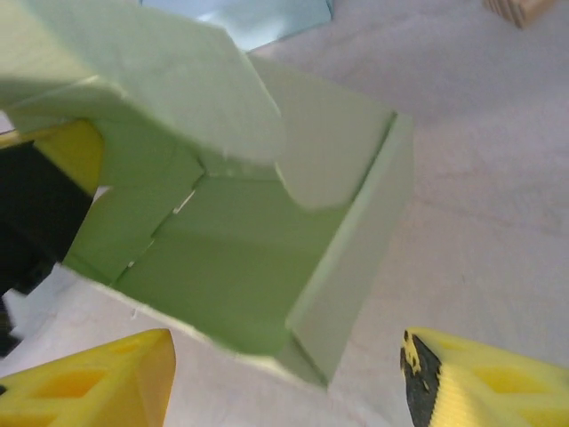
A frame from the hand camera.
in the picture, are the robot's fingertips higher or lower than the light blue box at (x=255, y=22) lower
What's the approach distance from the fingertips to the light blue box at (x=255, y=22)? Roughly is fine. 21 centimeters
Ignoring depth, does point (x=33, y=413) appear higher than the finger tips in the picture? no
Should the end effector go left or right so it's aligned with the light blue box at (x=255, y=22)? left
